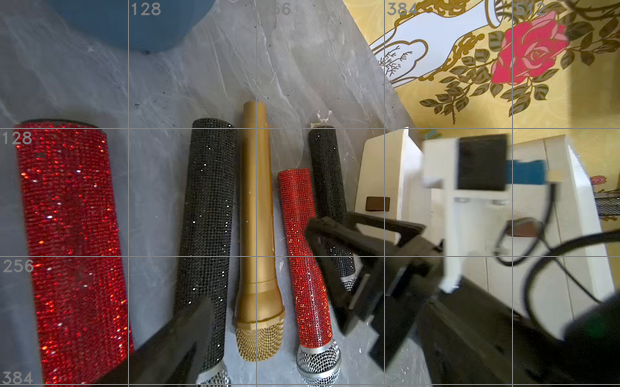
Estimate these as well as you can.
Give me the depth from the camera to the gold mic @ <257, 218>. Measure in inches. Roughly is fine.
8 inches.
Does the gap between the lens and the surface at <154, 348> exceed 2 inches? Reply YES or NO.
YES.
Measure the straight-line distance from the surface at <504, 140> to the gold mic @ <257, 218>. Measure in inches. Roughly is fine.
8 inches.
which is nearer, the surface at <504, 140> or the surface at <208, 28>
The surface at <504, 140>.
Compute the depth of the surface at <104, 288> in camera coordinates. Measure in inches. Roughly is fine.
5 inches.
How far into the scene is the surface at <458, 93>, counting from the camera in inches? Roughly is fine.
20 inches.
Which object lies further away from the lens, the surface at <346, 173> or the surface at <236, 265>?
The surface at <346, 173>.
